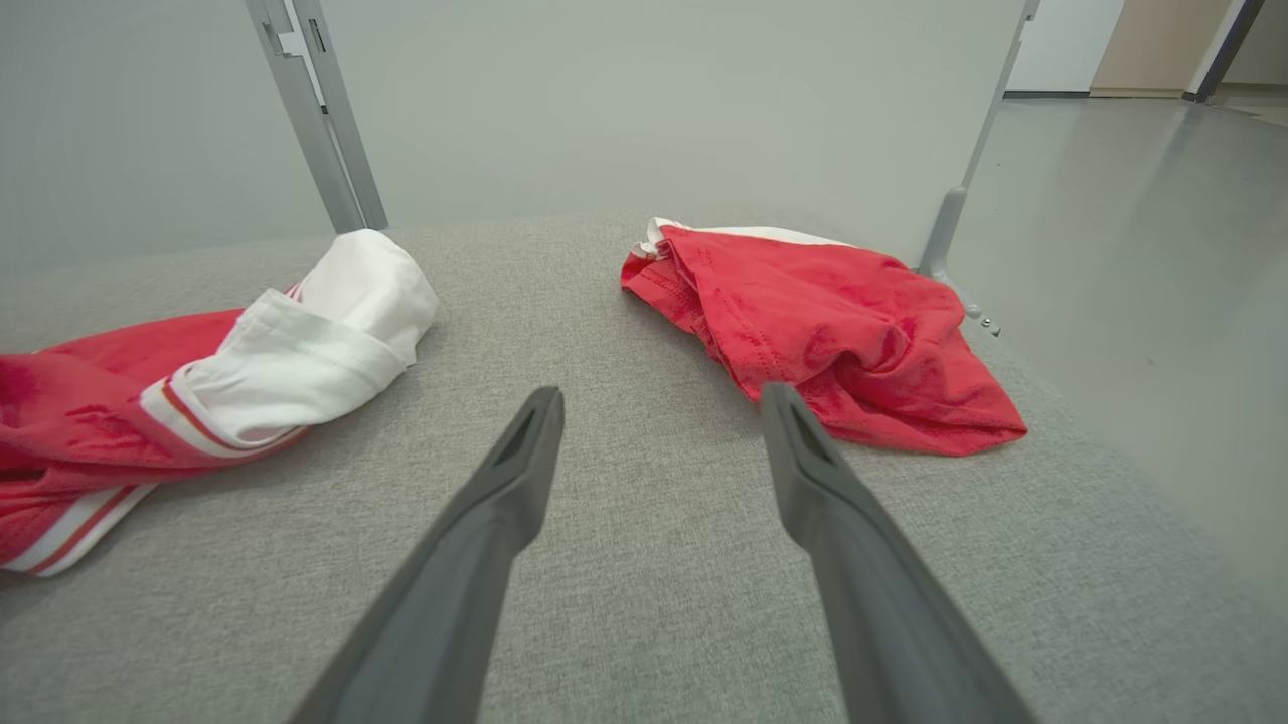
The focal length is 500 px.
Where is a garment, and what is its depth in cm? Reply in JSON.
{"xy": [807, 310], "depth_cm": 21.1}
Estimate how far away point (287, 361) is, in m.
0.20
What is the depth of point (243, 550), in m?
0.18
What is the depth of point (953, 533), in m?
0.19
